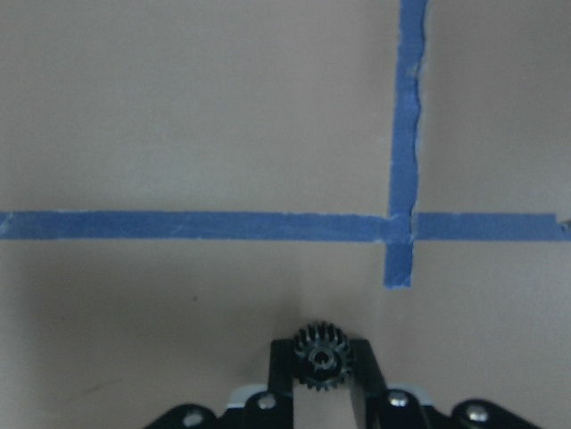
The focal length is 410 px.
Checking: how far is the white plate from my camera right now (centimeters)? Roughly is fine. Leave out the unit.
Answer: no white plate in this image
how far apart the small black toothed bearing gear located at column 321, row 355 and the spot at pixel column 113, row 40
Give it in centimeters. Roughly is fine. Leave out the unit.
Answer: 13
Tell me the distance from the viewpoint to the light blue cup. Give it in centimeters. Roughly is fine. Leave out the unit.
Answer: not found
